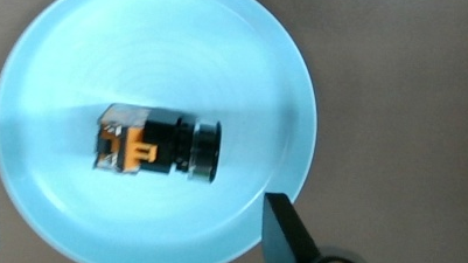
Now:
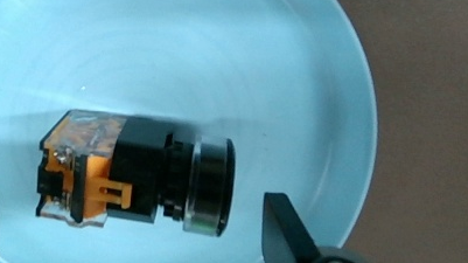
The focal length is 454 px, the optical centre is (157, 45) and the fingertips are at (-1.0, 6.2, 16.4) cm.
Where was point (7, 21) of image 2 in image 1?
[74, 44]
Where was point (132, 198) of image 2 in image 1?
[156, 155]
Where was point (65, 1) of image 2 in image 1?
[112, 31]
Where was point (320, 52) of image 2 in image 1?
[280, 68]
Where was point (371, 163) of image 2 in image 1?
[313, 142]
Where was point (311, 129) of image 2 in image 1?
[274, 118]
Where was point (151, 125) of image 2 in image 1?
[167, 113]
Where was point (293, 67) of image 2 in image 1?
[262, 77]
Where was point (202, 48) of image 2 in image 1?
[201, 63]
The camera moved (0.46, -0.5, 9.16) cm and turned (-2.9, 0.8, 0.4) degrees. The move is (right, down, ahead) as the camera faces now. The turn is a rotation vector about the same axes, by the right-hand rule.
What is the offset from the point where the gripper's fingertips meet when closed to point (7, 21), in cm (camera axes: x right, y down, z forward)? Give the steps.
In image 1: (74, 44)
Lens distortion: small
With the camera's turn undone = (74, 44) rotated by (2.9, -0.8, -0.4) degrees = (67, 22)
Disparity in x = 67 − 7 = 60 px
Pixels from centre = 67 − 157 = -90 px
Depth = (focal length × move right − pixels from centre × move ahead) / disparity = (454 × 0.46 − (-90) × 9.16) / 60 = (208.84 − (-824.4)) / 60 = 1033.24 / 60 = 17.2 cm
Right of the camera = (x − centre x) × depth / focal length = (7 − 157) × 17.2 / 454 = -5.7 cm
Down from the camera = (y − centre y) × depth / focal length = (21 − 45) × 17.2 / 454 = -0.9 cm
Offset = (right, down, depth) − fingertips = (-5.7, -0.9, 17.2) − (-1.0, 6.2, 16.4) = (-4.7, -7.1, 0.8) cm
Between the fingers? no
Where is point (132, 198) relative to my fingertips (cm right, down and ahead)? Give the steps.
In image 1: (156, 155)
Lens distortion: small
With the camera's turn undone = (156, 155) rotated by (2.9, -0.8, -0.4) degrees = (150, 131)
Disparity in y = 131 − 198 = -67 px
Pixels from centre = 131 − 45 = 86 px
Depth = (focal length × move down − pixels from centre × move ahead) / disparity = (454 × (-0.5) − 86 × 9.16) / (-67) = (-227 − 787.76) / (-67) = -1014.76 / (-67) = 15.1 cm
Right of the camera = (x − centre x) × depth / focal length = (132 − 157) × 15.1 / 454 = -0.8 cm
Down from the camera = (y − centre y) × depth / focal length = (198 − 45) × 15.1 / 454 = 5.1 cm
Offset = (right, down, depth) − fingertips = (-0.8, 5.1, 15.1) − (-1.0, 6.2, 16.4) = (0.2, -1.1, -1.3) cm
Between the fingers? maybe
